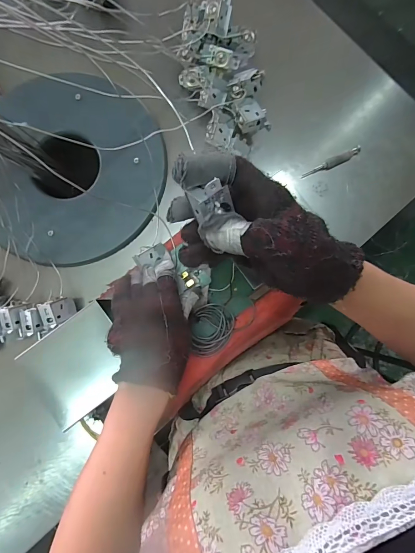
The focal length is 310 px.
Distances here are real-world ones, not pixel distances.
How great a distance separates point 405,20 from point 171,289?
37.82 inches

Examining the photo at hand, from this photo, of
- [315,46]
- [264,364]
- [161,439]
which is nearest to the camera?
[264,364]

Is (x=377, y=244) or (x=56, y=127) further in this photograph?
(x=377, y=244)

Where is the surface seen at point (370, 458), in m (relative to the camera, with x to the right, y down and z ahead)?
(0.109, 0.121, 0.209)

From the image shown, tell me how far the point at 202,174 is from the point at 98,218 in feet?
1.01

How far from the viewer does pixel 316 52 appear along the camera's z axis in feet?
2.19

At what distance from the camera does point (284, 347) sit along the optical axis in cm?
42.7

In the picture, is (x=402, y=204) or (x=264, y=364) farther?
(x=402, y=204)

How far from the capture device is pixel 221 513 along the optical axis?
0.696 feet

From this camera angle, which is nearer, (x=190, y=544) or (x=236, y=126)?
(x=190, y=544)

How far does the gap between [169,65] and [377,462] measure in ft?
1.90

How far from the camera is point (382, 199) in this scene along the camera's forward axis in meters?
0.50

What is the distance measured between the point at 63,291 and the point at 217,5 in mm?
473

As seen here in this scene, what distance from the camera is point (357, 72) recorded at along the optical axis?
24.49 inches

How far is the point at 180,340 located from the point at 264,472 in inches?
6.37

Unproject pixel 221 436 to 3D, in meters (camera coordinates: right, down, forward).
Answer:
(0.014, 0.156, 0.305)

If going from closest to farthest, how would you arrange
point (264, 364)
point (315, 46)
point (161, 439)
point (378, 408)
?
point (378, 408)
point (264, 364)
point (161, 439)
point (315, 46)

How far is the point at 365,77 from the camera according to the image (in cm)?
61.1

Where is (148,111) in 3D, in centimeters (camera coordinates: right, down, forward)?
(-9.8, -27.2, 51.5)

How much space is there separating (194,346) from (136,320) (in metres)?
0.14

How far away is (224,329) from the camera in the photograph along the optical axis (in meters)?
0.47

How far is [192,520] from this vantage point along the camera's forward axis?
0.720ft

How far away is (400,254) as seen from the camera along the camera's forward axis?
1.25 meters
